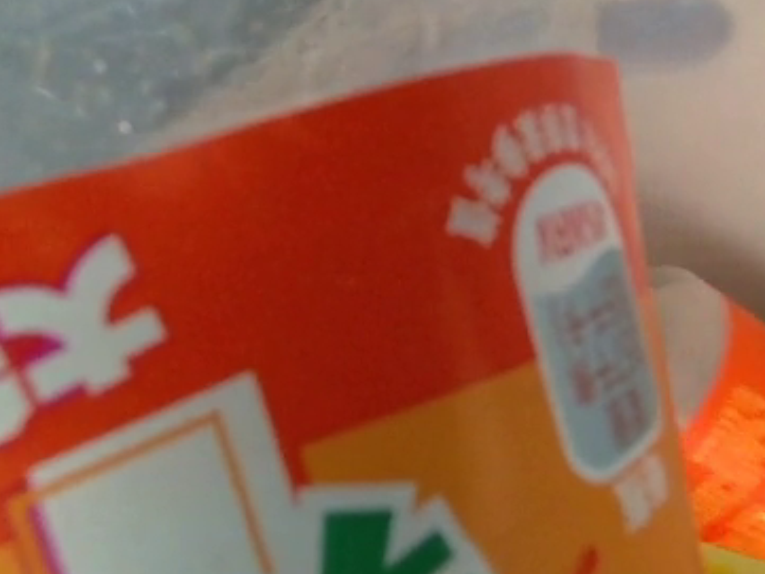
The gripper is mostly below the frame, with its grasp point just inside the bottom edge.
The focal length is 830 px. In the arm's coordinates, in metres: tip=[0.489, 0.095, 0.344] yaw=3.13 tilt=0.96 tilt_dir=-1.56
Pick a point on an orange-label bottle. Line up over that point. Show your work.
Orange-label bottle: at (200, 445)
Going straight down, the gripper lands at: (369, 568)
Gap right in the picture: about -0.008 m
Gap up in the picture: about -0.003 m
Picture right, in the arm's axes = (cos(yaw), sin(yaw)) = (cos(3.13), sin(3.13)) = (-1.000, 0.012)
Picture up, in the arm's axes = (-sin(yaw), cos(yaw)) = (-0.012, -1.000)
Move = gap right * picture right + gap up * picture up = -0.008 * (-1.000, 0.012) + (-0.003) * (-0.012, -1.000) = (0.008, 0.003) m
New position = tip + move = (0.489, 0.095) + (0.008, 0.003) = (0.497, 0.098) m
Distance to move = sqrt(0.008^2 + 0.003^2) = 0.009 m
Lined up before the move (within 0.02 m)? 0.009 < 0.02, so yes
